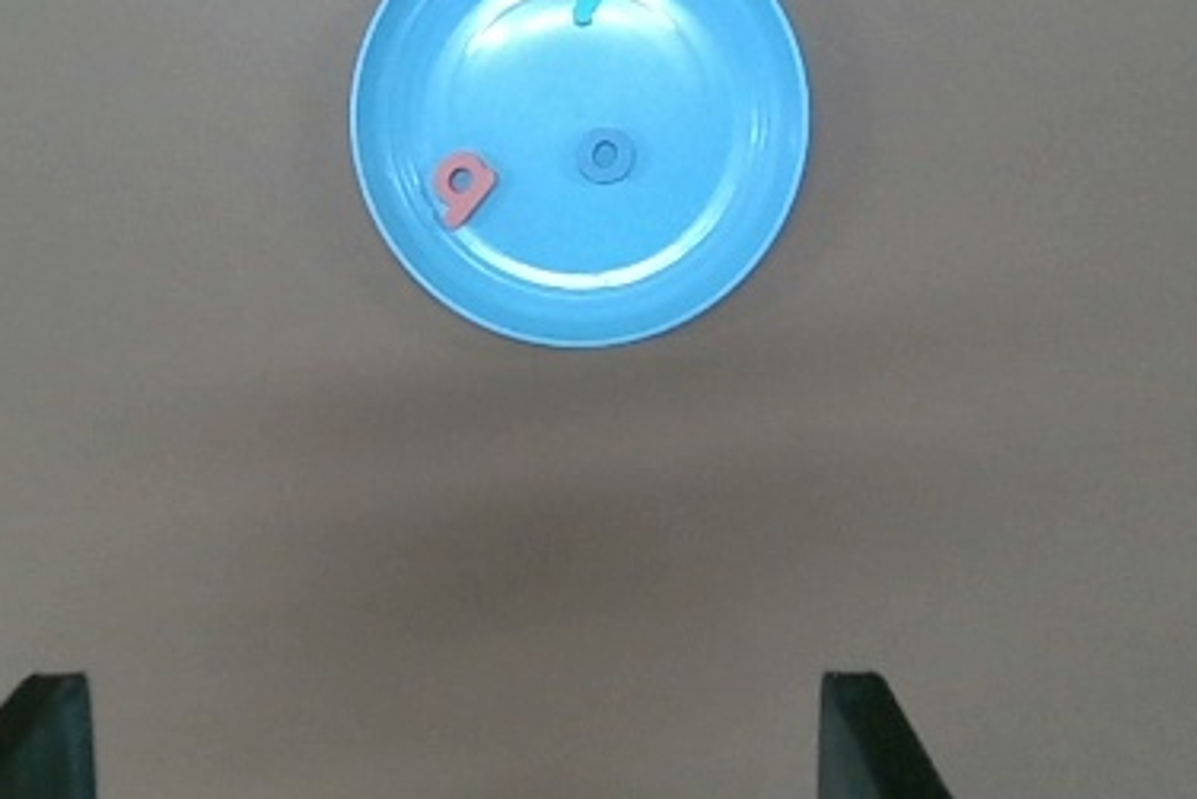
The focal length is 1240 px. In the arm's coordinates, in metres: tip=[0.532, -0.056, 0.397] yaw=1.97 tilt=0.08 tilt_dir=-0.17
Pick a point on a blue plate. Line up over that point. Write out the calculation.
Blue plate: at (580, 100)
Where the gripper would land: (553, 237)
Offset right in the image ~ 0.013 m
Offset up in the image ~ 0.061 m
Image right, in the arm's axes = (cos(yaw), sin(yaw)) = (cos(1.97), sin(1.97)) = (-0.389, 0.921)
Image up, in the arm's axes = (-sin(yaw), cos(yaw)) = (-0.921, -0.389)
Move = offset right * image right + offset up * image up = 0.013 * (-0.389, 0.921) + 0.061 * (-0.921, -0.389) = (-0.061, -0.012) m
New position = tip + move = (0.532, -0.056) + (-0.061, -0.012) = (0.471, -0.068) m
Distance to move = sqrt((-0.061)**2 + (-0.012)**2) = 0.062 m
Already lined up (within 0.02 m)? 0.062 >= 0.02, so no
